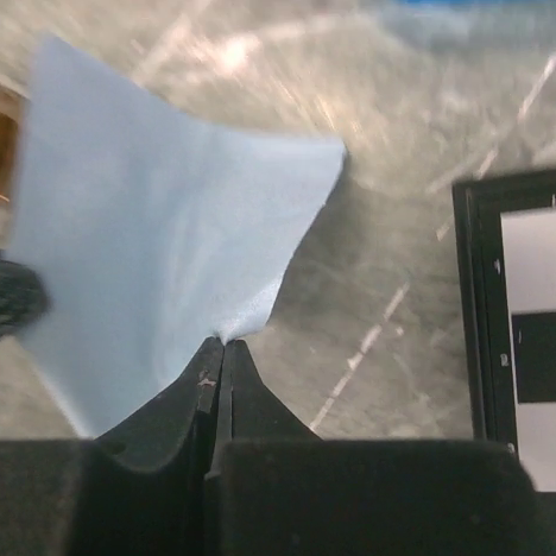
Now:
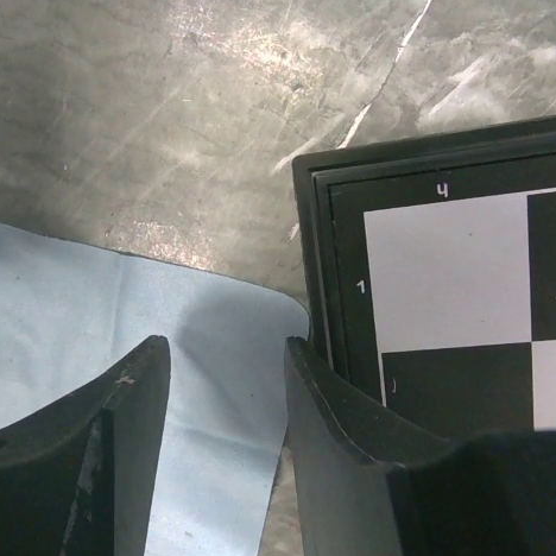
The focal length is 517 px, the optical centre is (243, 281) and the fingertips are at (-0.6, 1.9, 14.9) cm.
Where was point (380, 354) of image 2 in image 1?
[510, 315]
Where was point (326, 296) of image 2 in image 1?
[473, 277]
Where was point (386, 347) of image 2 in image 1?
[514, 311]
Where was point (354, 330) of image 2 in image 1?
[492, 298]
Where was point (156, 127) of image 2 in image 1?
[345, 161]
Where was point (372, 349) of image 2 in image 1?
[504, 312]
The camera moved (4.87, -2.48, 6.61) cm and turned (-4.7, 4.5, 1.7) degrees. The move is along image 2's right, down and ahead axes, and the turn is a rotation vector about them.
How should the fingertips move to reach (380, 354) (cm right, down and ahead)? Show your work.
In image 1: (510, 315)
Lens distortion: small
Corrected for the turn = (510, 315) rotated by (4.7, -4.5, -1.7) degrees = (460, 265)
Disparity in y = 265 - 354 = -89 px
Pixels from centre = 265 - 281 = -16 px
Depth = (focal length * move down - pixels from centre * move ahead) / disparity = (517 * (-2.48) - (-16) * 6.61) / (-89) = (-1282.16 - (-105.76)) / (-89) = -1176.4 / (-89) = 13.2 cm
Right of the camera = (x - centre x) * depth / focal length = (380 - 243) * 13.2 / 517 = 3.5 cm
Down from the camera = (y - centre y) * depth / focal length = (354 - 281) * 13.2 / 517 = 1.9 cm
From the fingertips = (right, down, depth) - fingertips = (3.5, 1.9, 13.2) - (-0.6, 1.9, 14.9) = (4.1, 0.0, -1.7) cm
If I closed now, would that point be between the fingertips? maybe
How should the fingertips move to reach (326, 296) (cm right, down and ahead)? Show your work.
In image 1: (473, 277)
Lens distortion: small
Corrected for the turn = (473, 277) rotated by (4.7, -4.5, -1.7) degrees = (426, 229)
Disparity in x = 426 - 326 = 100 px
Pixels from centre = 426 - 243 = 183 px
Depth = (focal length * move right - pixels from centre * move ahead) / disparity = (517 * 4.87 - 183 * 6.61) / 100 = (2517.79 - 1209.63) / 100 = 1308.16 / 100 = 13.1 cm
Right of the camera = (x - centre x) * depth / focal length = (326 - 243) * 13.1 / 517 = 2.1 cm
Down from the camera = (y - centre y) * depth / focal length = (296 - 281) * 13.1 / 517 = 0.4 cm
From the fingertips = (right, down, depth) - fingertips = (2.1, 0.4, 13.1) - (-0.6, 1.9, 14.9) = (2.7, -1.5, -1.8) cm
If I closed now, would that point be between the fingertips? no
